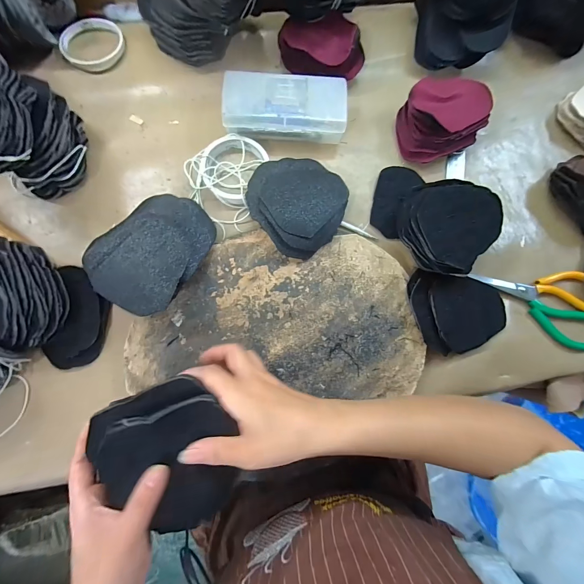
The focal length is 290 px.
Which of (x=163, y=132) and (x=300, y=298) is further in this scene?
(x=163, y=132)

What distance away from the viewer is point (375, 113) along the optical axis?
418 mm

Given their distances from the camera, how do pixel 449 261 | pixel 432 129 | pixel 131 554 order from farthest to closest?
1. pixel 432 129
2. pixel 449 261
3. pixel 131 554

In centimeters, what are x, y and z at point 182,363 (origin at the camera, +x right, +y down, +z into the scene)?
(-12.9, 8.4, 33.7)

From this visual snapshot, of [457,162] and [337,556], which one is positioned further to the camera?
[457,162]

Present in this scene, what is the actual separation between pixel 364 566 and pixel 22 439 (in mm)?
380

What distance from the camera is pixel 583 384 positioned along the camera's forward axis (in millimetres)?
390

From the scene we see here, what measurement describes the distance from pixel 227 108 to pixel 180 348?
0.982 feet

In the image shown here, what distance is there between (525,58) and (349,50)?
10.84 inches

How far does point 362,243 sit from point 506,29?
347 mm

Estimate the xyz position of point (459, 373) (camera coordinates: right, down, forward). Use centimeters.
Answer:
(21.2, 10.3, 36.3)

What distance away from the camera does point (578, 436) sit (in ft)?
3.15

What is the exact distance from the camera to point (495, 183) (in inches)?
16.28

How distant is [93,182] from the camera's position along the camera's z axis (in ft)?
1.25

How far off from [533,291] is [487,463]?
24.3 cm

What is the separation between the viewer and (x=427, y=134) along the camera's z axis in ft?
1.26

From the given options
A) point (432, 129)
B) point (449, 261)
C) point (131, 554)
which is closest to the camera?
point (131, 554)

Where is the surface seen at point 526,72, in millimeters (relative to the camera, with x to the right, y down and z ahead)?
(351, -328, 428)

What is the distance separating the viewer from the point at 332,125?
1.228 ft

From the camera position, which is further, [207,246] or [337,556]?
[207,246]

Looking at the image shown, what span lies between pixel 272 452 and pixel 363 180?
0.35m

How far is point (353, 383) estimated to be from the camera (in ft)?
1.12

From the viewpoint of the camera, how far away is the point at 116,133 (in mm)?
394
